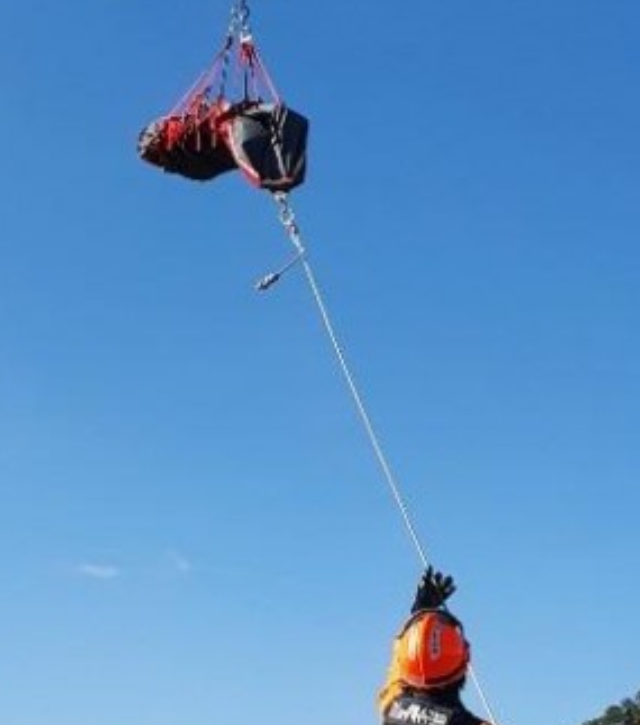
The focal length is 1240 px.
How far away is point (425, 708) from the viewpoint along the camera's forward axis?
518 centimetres

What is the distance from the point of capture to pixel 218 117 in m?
8.79

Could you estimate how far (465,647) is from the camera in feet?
17.5

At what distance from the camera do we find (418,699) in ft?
17.2

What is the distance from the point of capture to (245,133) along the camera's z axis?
845 centimetres

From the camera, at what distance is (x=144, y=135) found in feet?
30.0
